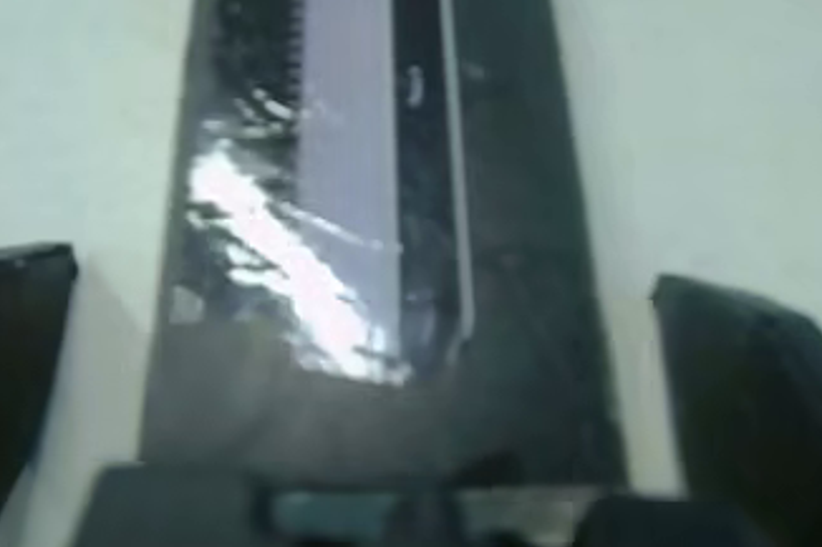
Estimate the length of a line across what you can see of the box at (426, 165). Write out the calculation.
Real span ≈ 5.4 cm
Edge pixels: (176, 153), (577, 173)
Span in the image = √((577 − 176)² + (173 − 153)²) = 401 px
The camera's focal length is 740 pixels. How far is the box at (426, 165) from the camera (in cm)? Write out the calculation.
Distance = focal length × real span / span in the image = 740 × 5.4 / 401 = 10.0 cm
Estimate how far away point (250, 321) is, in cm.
9.0
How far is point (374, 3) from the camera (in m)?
0.111
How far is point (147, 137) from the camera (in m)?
0.134
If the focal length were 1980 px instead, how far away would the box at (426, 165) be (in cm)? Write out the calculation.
Distance = focal length × real span / span in the image = 1980 × 5.4 / 401 = 26.7 cm
